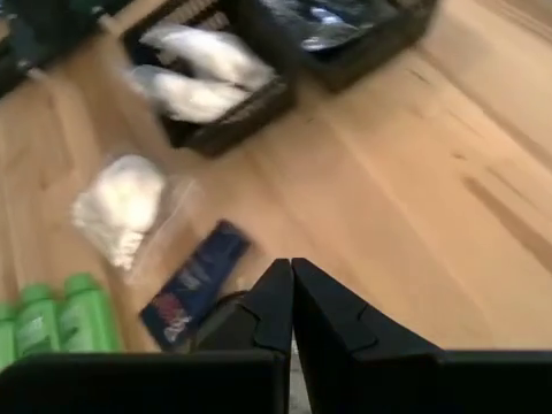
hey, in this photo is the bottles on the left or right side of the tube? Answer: left
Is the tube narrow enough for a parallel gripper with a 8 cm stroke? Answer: yes
